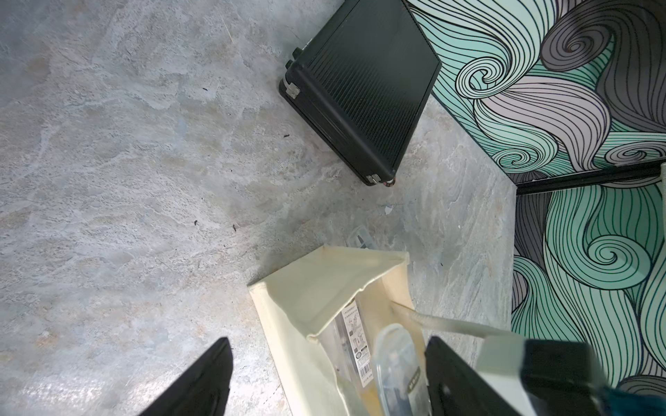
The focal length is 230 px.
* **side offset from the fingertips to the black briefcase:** Right 43 millimetres.
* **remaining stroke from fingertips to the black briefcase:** 325 millimetres.
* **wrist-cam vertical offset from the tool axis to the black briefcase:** Up 92 millimetres.
